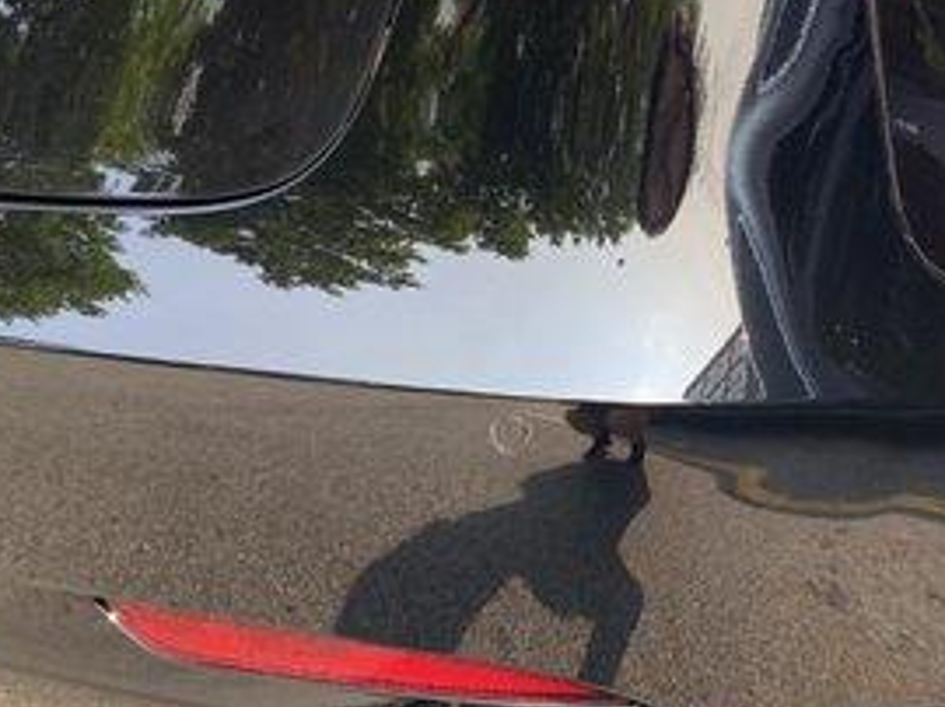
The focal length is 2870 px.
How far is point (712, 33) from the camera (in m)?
1.70
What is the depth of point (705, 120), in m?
1.69
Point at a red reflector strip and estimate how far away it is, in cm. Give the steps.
Position in the image: (344, 663)
Endpoints: (113, 621), (621, 705)
Apparent size = sqrt((621 - 113)^2 + (705 - 621)^2) = 515 px
Real size ≈ 32.0 cm
Distance = focal length * real size / apparent size = 2870 * 32.0 / 515 = 178.3 cm
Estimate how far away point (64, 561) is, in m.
1.80
